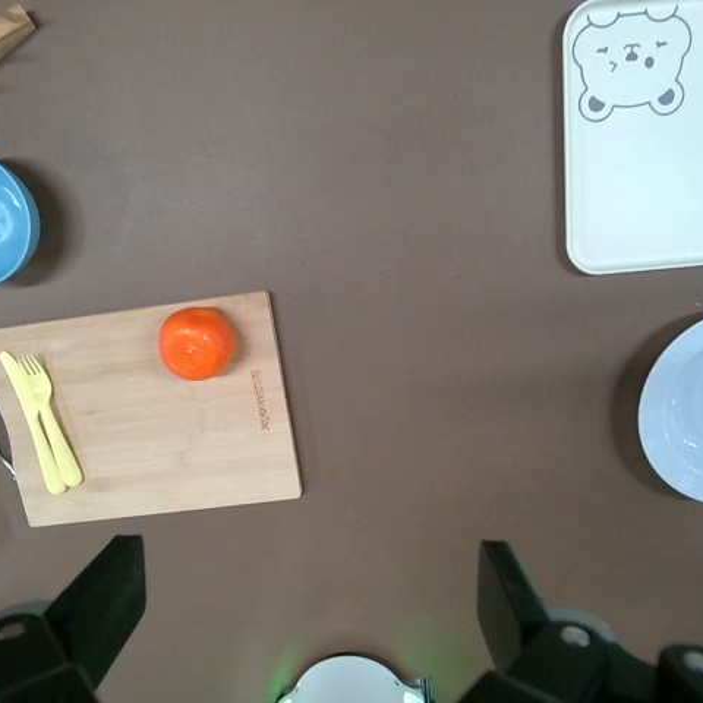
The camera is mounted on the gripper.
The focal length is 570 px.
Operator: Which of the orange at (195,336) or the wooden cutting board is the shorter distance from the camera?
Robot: Should be the orange.
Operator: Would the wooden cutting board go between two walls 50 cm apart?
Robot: yep
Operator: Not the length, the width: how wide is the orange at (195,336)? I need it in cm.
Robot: Something like 7.5 cm.
